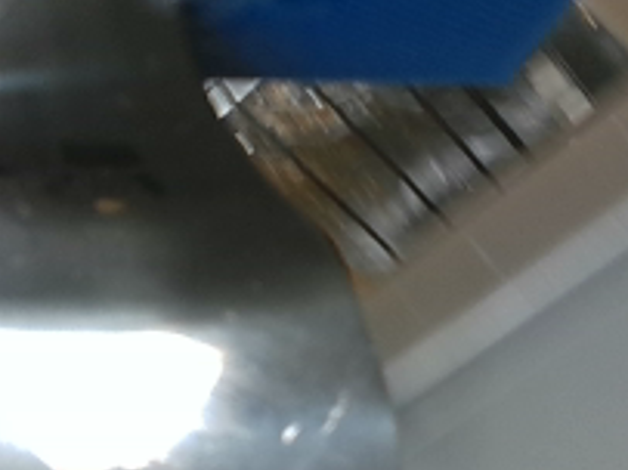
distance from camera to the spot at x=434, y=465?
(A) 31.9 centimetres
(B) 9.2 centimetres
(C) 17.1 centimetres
(C)
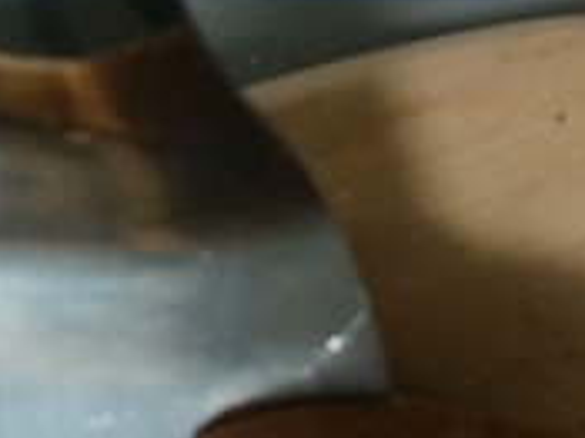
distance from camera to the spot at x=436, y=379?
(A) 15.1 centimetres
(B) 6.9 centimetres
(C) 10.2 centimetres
(C)
